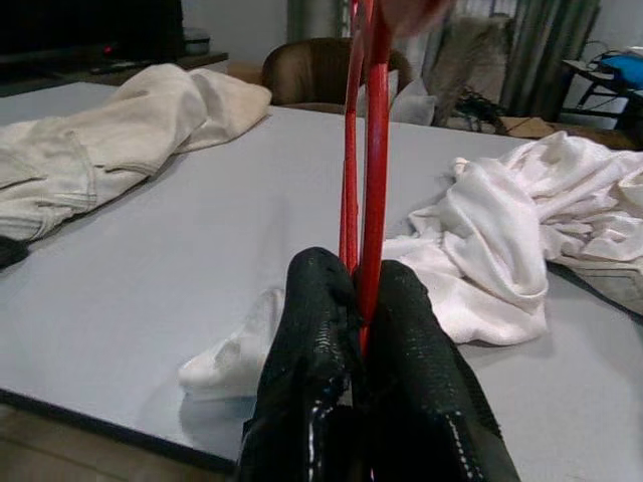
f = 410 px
[request] distance from camera to point <128, 337>?
[reply] That's 0.263 metres.
[request] Camera distance of point <604, 387>?
[reply] It's roughly 0.256 metres from the lens.
[request] Camera-to-point <266, 388> range?
[reply] I'd estimate 0.062 metres.
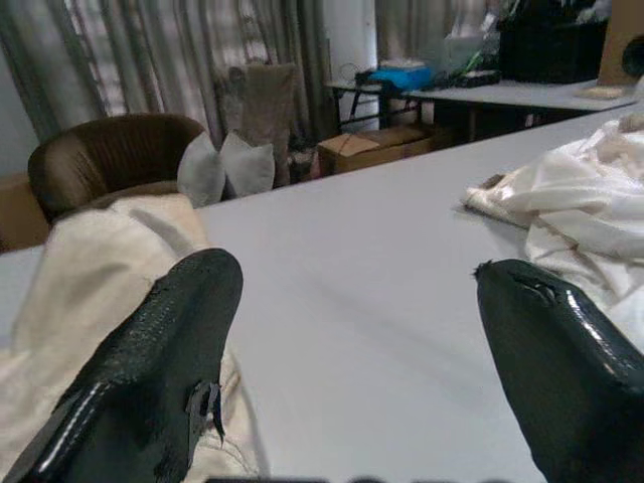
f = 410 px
[request] distance from camera to point <582, 160>?
[reply] That's 0.427 metres.
[request] Camera distance of point <314, 447>?
[reply] It's roughly 0.246 metres from the lens.
[request] Camera-to-point <302, 349> range?
[reply] I'd estimate 0.325 metres.
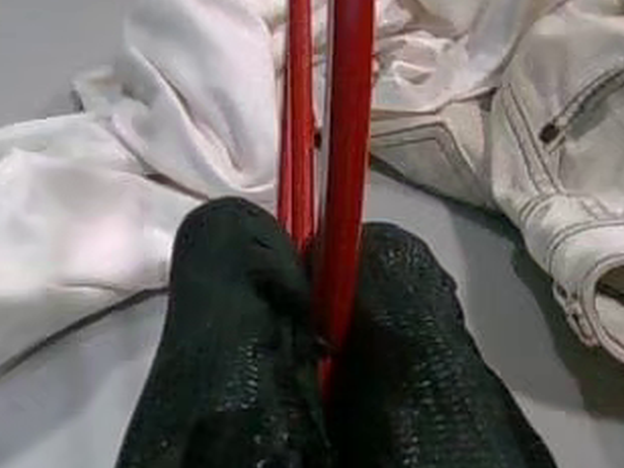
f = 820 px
[request] distance from camera to point <554, 19>?
[reply] That's 0.362 metres.
[request] Camera distance of point <404, 296>?
[reply] It's roughly 0.076 metres from the lens.
[request] Camera-to-point <51, 270> range?
[reply] I'd estimate 0.256 metres.
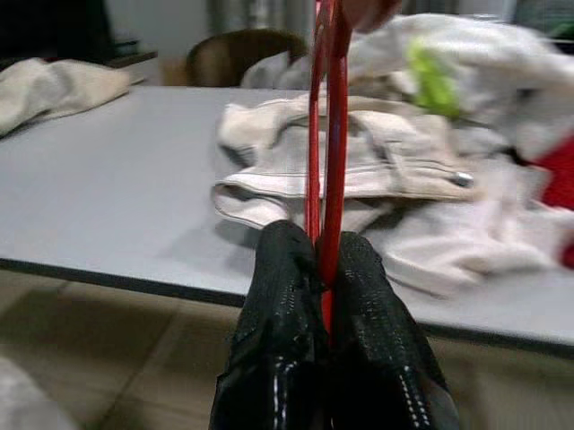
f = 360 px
[request] distance from camera to point <261, 190>?
[reply] That's 0.322 metres.
[request] Camera distance of point <282, 119>?
[reply] It's roughly 0.387 metres from the lens.
[request] Camera-to-point <246, 166> range?
[reply] I'd estimate 0.498 metres.
